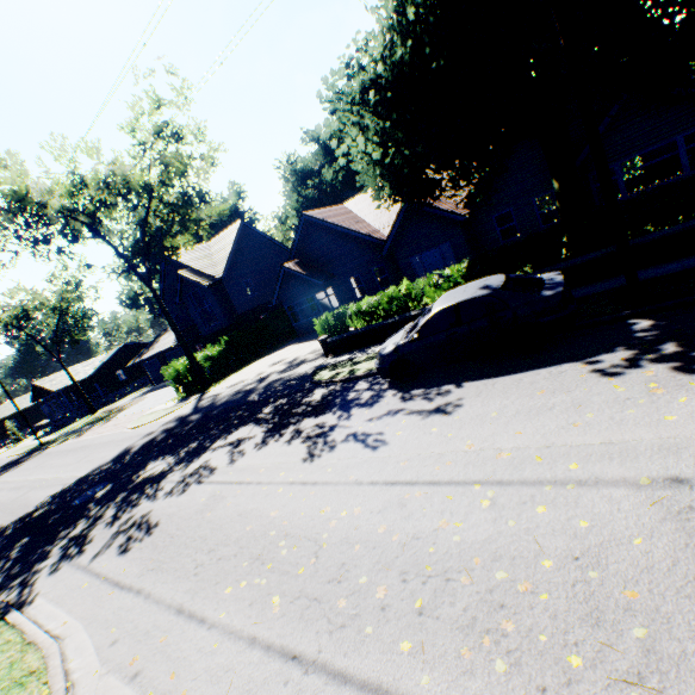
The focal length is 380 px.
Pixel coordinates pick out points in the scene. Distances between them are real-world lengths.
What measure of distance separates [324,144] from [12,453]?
5952 centimetres

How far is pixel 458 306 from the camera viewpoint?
8821 millimetres

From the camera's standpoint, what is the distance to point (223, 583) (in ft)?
17.4

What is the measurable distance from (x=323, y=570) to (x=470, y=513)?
6.46ft

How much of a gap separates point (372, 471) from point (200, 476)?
18.2ft

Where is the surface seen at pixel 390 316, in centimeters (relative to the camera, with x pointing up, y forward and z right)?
(121, 1498, 166)

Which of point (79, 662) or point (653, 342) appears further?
point (653, 342)

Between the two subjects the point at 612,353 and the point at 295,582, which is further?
the point at 612,353

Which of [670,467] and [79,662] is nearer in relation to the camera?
[670,467]

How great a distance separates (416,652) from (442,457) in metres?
3.02

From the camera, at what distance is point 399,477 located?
235 inches

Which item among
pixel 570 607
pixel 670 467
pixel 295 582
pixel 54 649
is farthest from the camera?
pixel 54 649

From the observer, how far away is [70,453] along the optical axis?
23.3 m

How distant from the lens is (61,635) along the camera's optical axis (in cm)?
581

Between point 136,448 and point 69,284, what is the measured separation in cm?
3736

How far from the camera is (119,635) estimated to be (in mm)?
5170

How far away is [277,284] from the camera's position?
27.8 m

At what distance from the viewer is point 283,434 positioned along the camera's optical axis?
33.4 feet

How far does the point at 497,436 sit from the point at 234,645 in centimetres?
446

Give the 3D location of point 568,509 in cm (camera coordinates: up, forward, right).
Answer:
(-174, 409, 237)

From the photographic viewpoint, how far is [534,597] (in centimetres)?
334

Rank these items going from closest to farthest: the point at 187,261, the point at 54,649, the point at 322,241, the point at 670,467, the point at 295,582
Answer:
the point at 670,467, the point at 295,582, the point at 54,649, the point at 322,241, the point at 187,261

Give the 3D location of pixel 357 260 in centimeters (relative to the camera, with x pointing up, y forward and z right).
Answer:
(585, 2585, 61)
